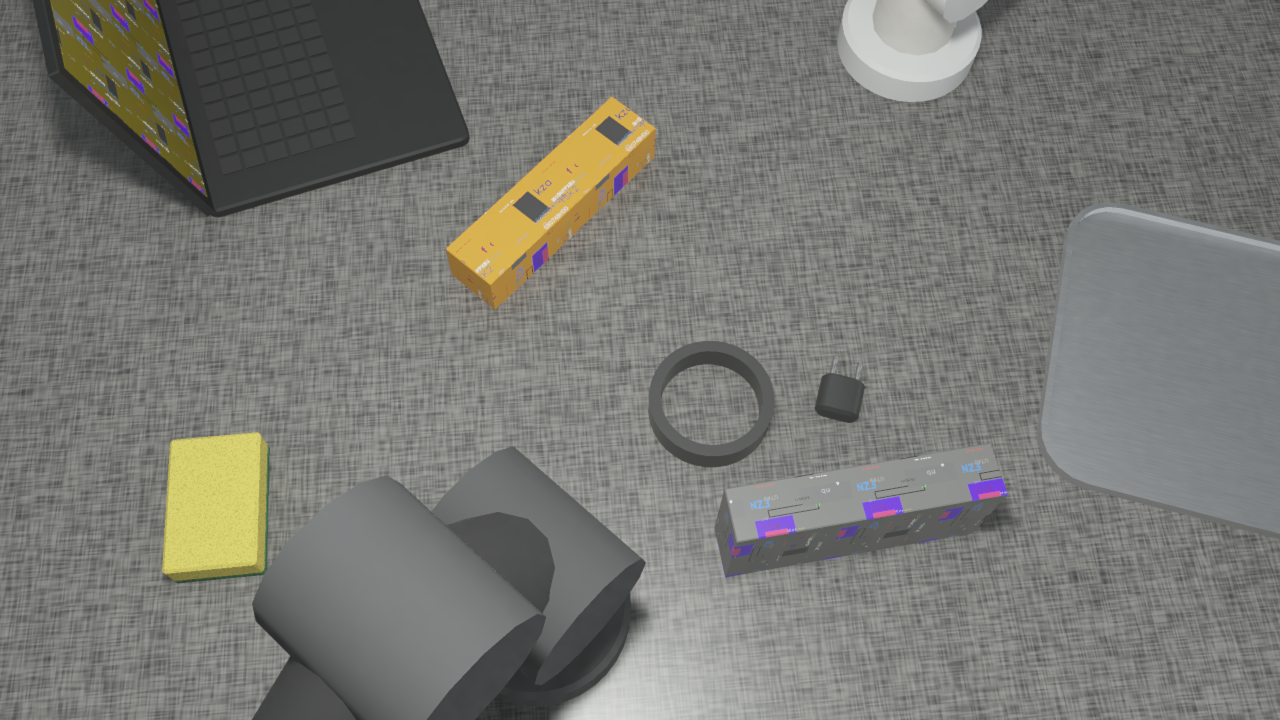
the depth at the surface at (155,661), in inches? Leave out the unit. 32.4
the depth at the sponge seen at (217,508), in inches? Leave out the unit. 33.1
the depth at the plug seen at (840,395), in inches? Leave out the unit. 35.4
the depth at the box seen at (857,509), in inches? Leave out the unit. 31.0
